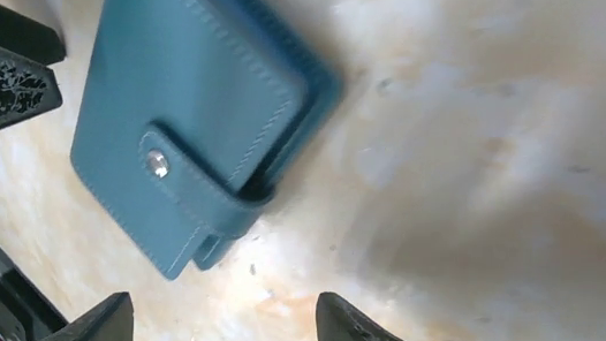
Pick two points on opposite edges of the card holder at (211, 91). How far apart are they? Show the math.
Physical size ≈ 7.6 cm
Edges: (99, 24), (271, 195)
Apparent size = √((271 − 99)² + (195 − 24)²) = 243 px
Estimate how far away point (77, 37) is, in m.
0.201
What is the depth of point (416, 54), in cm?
11.5
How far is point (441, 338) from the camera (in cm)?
14.5
